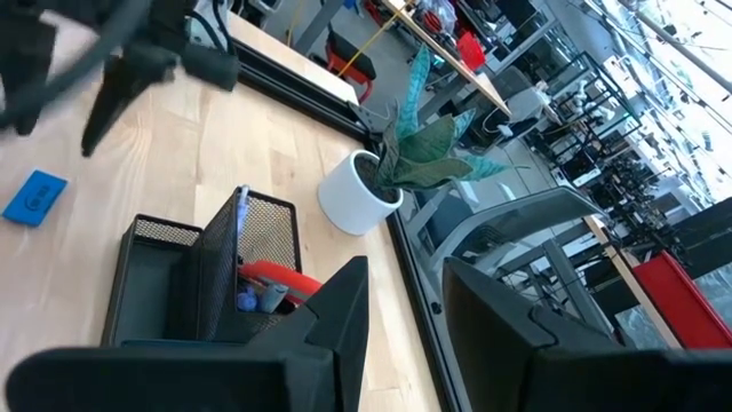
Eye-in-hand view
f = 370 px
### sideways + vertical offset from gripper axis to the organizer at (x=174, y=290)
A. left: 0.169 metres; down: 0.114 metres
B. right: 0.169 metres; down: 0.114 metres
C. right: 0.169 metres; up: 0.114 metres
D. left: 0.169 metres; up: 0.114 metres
A

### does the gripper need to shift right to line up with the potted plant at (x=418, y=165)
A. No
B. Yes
B

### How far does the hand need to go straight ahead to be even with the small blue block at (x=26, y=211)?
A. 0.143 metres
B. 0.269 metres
A

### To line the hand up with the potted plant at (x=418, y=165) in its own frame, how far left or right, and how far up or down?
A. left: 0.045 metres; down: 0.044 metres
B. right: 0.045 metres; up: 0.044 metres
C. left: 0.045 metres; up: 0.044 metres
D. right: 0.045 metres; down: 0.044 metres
D

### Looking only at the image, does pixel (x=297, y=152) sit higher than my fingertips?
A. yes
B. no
A

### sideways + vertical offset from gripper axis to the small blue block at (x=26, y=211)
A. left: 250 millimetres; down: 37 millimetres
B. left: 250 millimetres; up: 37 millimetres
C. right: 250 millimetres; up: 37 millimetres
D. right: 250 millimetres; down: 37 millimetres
A

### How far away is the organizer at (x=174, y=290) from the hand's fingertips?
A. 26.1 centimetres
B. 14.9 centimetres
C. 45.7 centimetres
A

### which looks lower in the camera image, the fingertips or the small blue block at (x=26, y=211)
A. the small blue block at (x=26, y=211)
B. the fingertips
B

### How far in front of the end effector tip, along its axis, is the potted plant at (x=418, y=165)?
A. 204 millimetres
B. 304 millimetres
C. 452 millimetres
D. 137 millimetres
B

